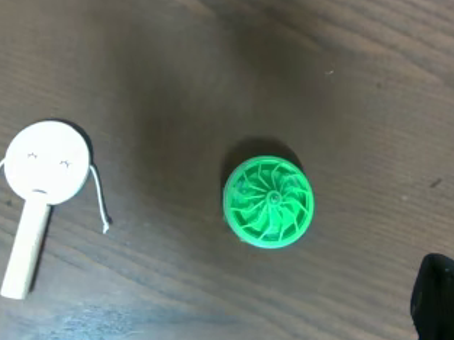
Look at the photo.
The width across the green ribbed disc seen at (267, 189) works out to 50 mm.
